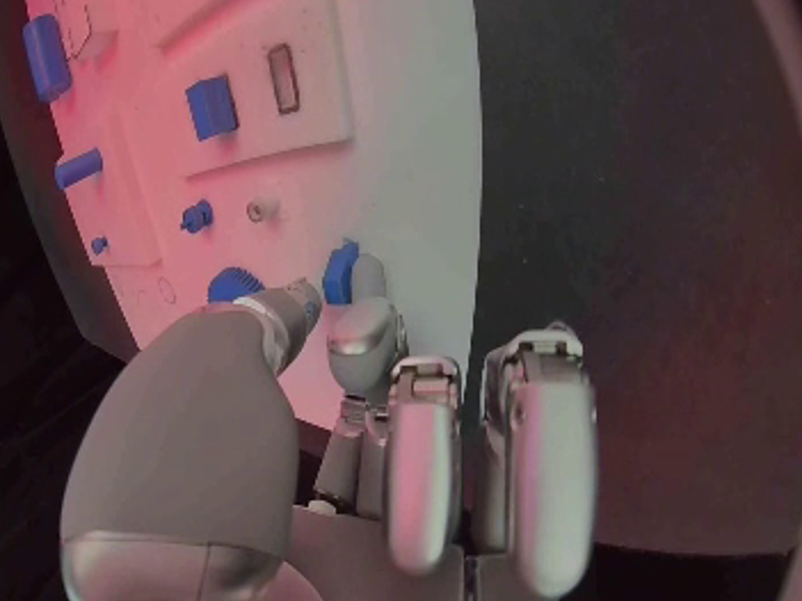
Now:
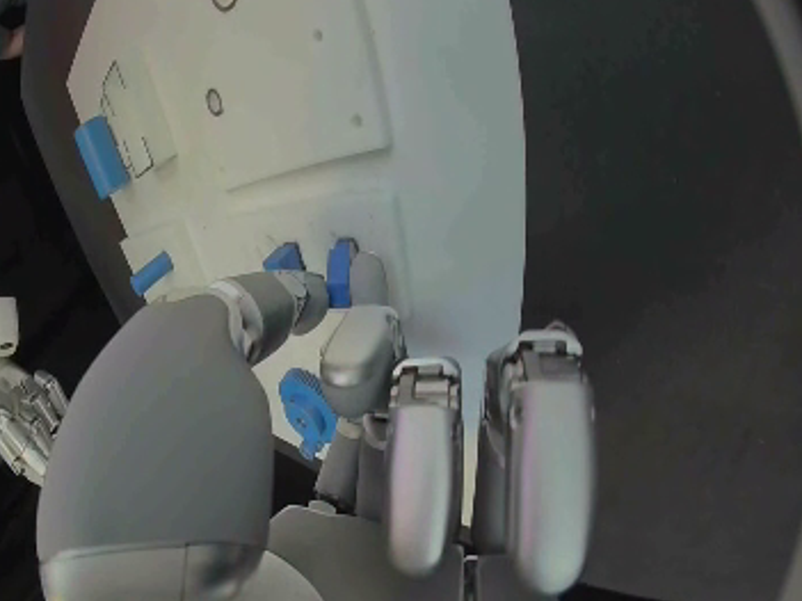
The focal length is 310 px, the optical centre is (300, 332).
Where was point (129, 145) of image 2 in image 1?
[72, 30]
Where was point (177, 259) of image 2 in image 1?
[107, 156]
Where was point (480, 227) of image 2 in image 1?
[429, 10]
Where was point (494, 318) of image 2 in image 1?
[456, 126]
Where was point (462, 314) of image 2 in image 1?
[416, 127]
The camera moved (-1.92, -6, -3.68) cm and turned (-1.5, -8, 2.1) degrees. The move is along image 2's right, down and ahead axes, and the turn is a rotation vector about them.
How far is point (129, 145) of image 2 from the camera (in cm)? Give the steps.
Same point in image 1: (72, 30)
Lens distortion: too large to triangulate
Depth by eye ≈ 19.9 cm
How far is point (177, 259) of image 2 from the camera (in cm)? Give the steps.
Same point in image 1: (107, 156)
Lens distortion: too large to triangulate
Depth by eye ≈ 25.0 cm
